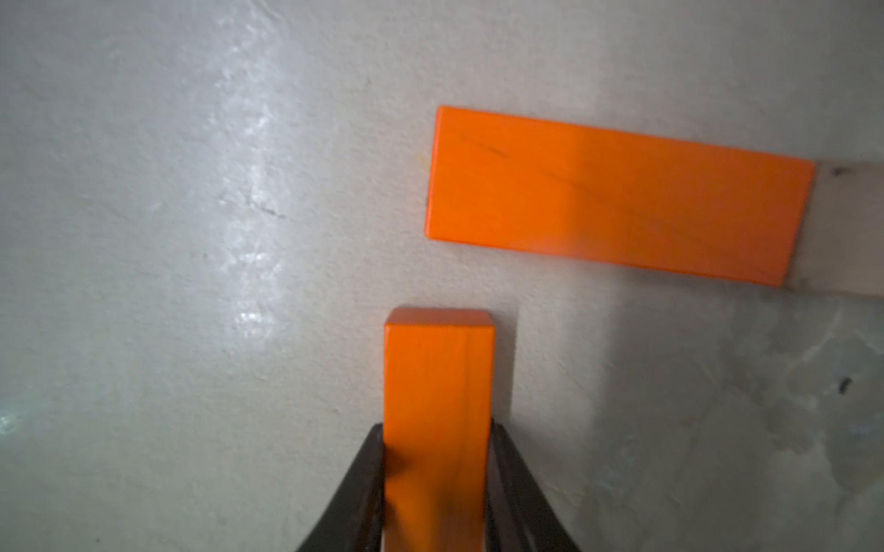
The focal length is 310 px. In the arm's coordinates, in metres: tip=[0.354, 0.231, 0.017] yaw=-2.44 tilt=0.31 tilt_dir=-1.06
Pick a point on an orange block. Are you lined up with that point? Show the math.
Orange block: pixel (541, 186)
Going straight down, the gripper lands at: (438, 451)
Error right in the image ≈ 0.024 m
Error up in the image ≈ 0.073 m
Image right, in the arm's axes = (cos(yaw), sin(yaw)) = (cos(-2.44), sin(-2.44)) = (-0.764, -0.645)
Image up, in the arm's axes = (-sin(yaw), cos(yaw)) = (0.645, -0.764)
Move = error right * image right + error up * image up = 0.024 * (-0.764, -0.645) + 0.073 * (0.645, -0.764) = (0.029, -0.071) m
Target = tip + move = (0.354, 0.231) + (0.029, -0.071) = (0.383, 0.160) m
Length of the move = sqrt(0.029^2 + (-0.071)^2) = 0.077 m
Lined up (within 0.02 m)? 0.077 >= 0.02, so no
